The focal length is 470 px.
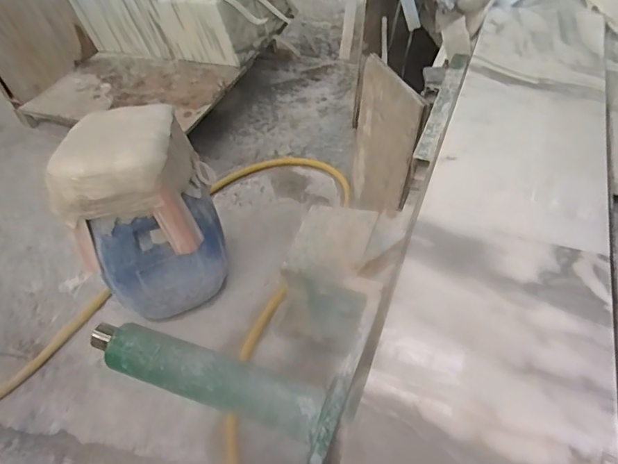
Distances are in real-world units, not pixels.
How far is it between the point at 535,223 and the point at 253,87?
6.396 ft

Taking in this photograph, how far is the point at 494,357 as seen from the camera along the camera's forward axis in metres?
0.627

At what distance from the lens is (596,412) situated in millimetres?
588

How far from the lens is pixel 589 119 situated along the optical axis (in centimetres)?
96.5

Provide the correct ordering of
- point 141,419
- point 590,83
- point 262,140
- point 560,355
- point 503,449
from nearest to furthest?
point 503,449
point 560,355
point 590,83
point 141,419
point 262,140

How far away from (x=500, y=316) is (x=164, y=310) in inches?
46.61

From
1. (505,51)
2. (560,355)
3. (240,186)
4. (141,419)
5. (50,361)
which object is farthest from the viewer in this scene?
(240,186)

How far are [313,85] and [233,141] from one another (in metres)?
0.555

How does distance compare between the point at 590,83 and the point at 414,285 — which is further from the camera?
the point at 590,83

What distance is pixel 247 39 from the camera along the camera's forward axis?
7.274ft

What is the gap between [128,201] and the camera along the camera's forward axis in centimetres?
121.5

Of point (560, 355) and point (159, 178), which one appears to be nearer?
point (560, 355)

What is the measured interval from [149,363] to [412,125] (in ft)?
2.774

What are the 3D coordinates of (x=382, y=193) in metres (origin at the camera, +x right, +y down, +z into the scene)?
(0.238, -0.125, 1.538)

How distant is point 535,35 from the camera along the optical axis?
1.221 meters

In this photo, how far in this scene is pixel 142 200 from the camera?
1224mm

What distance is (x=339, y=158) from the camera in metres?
2.169

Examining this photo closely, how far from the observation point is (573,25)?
1239 mm

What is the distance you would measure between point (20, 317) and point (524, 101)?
1710 millimetres

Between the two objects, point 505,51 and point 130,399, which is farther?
point 130,399

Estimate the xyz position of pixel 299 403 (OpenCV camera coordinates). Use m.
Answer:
(-0.015, 0.270, 0.744)

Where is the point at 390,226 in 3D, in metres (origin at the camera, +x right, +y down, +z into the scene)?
(0.226, -0.014, 1.312)

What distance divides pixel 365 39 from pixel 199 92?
0.849 m
